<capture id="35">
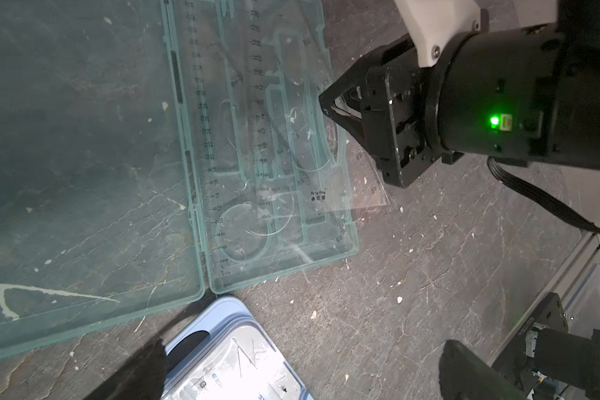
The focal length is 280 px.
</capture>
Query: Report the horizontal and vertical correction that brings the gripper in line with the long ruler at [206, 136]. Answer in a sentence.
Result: Go 3.2 inches left and 1.1 inches up.
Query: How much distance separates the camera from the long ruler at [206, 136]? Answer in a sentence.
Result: The long ruler at [206, 136] sits about 9.4 inches away.
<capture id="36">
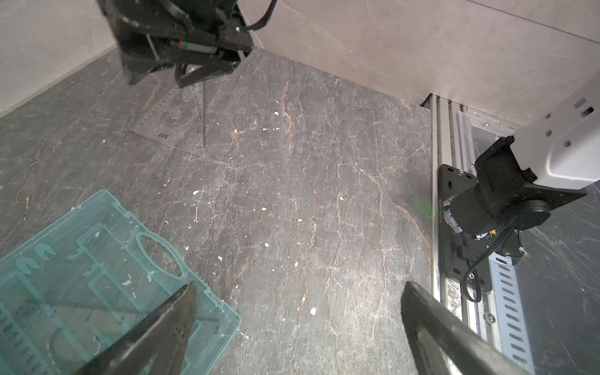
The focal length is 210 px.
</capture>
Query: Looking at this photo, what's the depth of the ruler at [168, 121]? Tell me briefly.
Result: 14.6 inches, roughly.
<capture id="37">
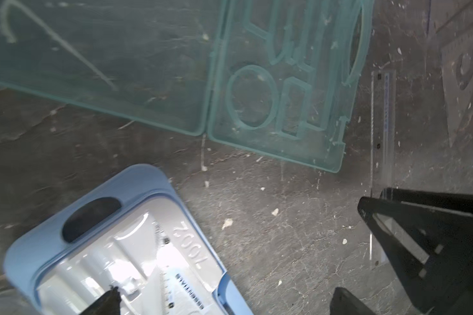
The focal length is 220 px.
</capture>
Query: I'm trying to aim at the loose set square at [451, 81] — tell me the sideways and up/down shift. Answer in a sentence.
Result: Move the gripper 13.1 inches right and 2.7 inches up.
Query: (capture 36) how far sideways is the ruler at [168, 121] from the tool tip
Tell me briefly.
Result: 9.1 inches left or so.
